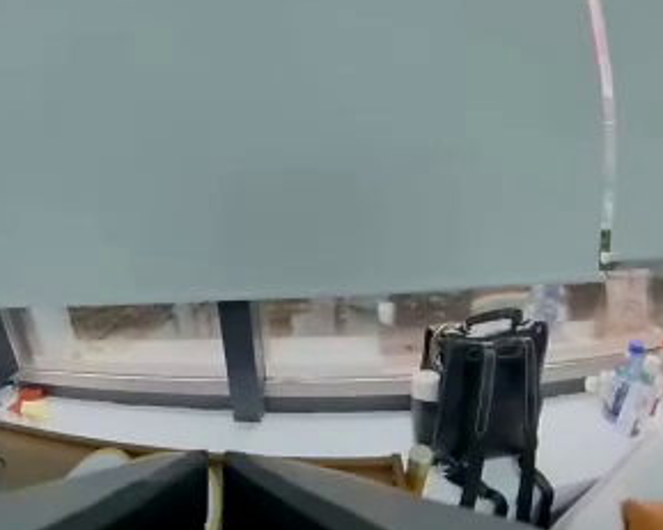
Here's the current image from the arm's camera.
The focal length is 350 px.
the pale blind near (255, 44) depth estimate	58.7 cm
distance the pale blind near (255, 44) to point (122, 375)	102.3 cm
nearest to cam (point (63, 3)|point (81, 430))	Point (63, 3)
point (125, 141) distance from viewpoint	60.5 cm
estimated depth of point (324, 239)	69.3 cm
